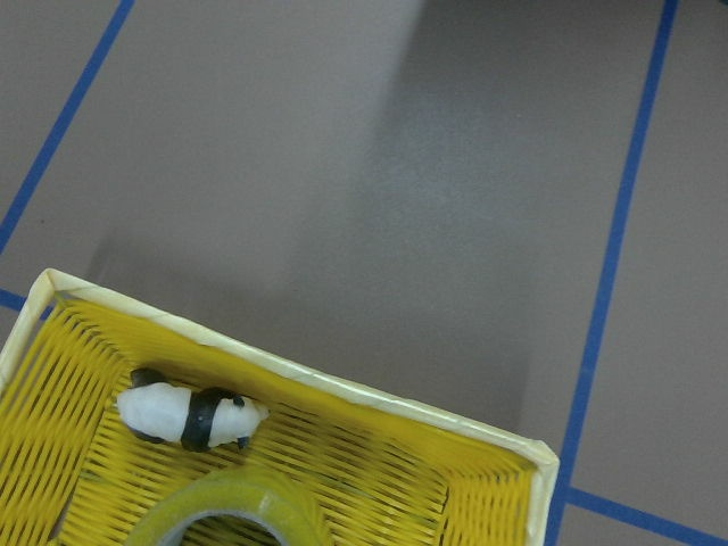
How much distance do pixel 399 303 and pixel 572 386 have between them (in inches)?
5.02

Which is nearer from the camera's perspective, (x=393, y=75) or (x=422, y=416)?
(x=422, y=416)

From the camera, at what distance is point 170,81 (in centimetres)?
38.8

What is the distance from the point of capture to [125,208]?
36.5cm

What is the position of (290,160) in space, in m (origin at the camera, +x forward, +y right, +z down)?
(0.378, -0.053, -0.079)

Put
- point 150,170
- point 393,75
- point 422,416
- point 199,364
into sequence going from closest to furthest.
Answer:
point 422,416 < point 199,364 < point 150,170 < point 393,75

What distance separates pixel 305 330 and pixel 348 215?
0.283 ft

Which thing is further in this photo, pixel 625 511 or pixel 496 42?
pixel 496 42

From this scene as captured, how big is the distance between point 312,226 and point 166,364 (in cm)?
13.1

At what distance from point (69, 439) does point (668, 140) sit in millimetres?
457

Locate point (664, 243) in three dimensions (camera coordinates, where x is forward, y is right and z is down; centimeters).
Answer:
(37.6, 21.5, -2.0)

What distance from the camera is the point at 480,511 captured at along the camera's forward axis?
288 millimetres

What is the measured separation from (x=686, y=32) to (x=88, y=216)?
1.567ft

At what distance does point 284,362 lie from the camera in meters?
0.276

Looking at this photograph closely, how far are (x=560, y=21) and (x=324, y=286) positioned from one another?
0.927 feet

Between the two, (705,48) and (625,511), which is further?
(705,48)

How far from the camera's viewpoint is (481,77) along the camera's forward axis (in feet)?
1.312

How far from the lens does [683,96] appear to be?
1.325 ft

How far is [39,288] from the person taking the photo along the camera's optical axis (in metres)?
0.287

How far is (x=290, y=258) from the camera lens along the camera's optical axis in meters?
0.362

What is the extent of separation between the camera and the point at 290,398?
31.0 cm

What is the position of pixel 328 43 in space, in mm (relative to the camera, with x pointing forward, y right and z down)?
(401, -28, -174)

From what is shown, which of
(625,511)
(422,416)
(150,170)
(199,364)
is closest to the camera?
(422,416)
